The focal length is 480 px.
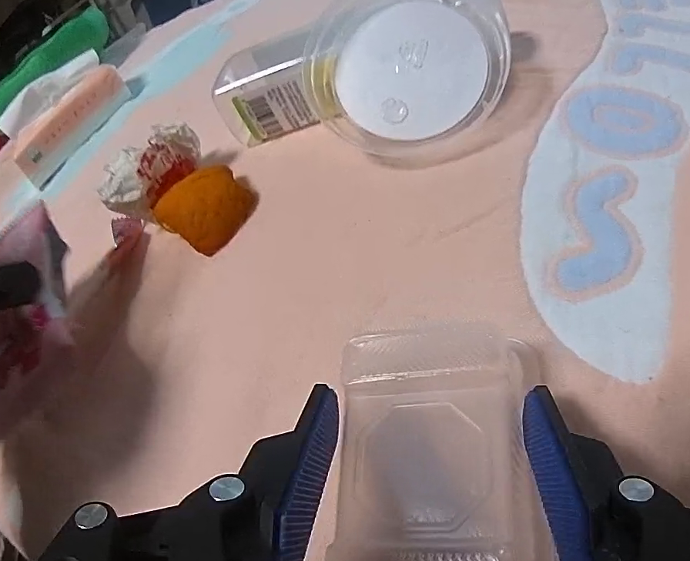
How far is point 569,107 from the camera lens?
19.2 cm

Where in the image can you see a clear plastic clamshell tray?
[438, 489]

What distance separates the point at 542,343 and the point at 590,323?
0.017 m

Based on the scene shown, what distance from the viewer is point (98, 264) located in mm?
275

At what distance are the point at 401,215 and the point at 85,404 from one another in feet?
0.579

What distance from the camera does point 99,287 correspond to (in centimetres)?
25.8

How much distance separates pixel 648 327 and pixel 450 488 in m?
0.076

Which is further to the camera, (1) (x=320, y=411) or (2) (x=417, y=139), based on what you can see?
(2) (x=417, y=139)

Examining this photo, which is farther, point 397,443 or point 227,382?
point 227,382

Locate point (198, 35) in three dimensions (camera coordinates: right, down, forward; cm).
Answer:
(-20.3, -31.1, 53.9)

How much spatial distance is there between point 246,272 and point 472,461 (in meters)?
0.128

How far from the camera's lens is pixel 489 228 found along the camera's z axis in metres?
0.169

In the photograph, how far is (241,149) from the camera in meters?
0.280

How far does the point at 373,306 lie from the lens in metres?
0.169

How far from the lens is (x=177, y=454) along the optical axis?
0.165 metres

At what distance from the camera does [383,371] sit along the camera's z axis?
5.75 inches

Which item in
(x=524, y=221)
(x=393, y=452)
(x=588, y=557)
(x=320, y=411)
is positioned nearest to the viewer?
(x=588, y=557)

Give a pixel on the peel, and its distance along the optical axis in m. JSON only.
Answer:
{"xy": [203, 204], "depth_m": 0.220}

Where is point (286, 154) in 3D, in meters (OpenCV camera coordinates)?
(-0.033, -0.068, 0.253)
